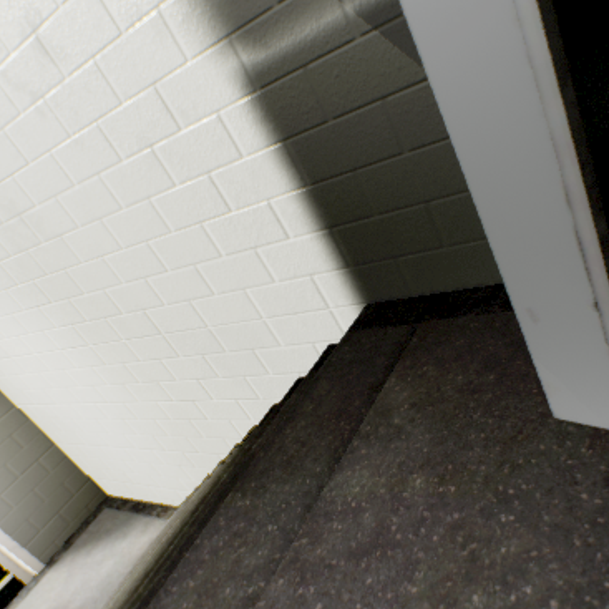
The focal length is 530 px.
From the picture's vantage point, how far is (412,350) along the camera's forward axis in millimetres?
1632

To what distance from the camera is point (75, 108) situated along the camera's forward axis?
7.44ft

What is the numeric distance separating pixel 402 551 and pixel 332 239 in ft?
3.93

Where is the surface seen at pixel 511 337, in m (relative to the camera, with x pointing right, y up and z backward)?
(0.59, -0.10, -1.43)

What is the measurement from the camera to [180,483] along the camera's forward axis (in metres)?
4.36

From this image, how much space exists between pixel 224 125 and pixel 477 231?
0.94 meters

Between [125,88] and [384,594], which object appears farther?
[125,88]

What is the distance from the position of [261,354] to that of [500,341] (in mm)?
1437

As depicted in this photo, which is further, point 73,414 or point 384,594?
point 73,414

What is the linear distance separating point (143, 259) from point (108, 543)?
3.29 meters

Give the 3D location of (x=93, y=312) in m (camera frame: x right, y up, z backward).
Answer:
(-1.19, -0.06, -3.26)

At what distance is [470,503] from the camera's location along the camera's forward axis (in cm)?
104

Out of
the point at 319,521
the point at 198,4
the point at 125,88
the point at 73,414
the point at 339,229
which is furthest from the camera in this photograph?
the point at 73,414

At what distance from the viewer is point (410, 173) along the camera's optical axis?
1.64m

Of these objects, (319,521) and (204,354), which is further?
(204,354)

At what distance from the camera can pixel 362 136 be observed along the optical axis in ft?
5.45

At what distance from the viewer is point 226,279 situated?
7.99 ft

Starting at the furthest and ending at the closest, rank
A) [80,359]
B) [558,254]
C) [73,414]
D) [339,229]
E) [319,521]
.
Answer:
[73,414], [80,359], [339,229], [319,521], [558,254]

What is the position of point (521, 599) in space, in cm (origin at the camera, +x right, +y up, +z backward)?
(37, -50, -82)

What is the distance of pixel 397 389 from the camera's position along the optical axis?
150 cm

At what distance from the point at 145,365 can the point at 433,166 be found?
7.73 ft

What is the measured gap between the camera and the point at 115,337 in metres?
3.32

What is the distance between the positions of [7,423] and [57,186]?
321 cm
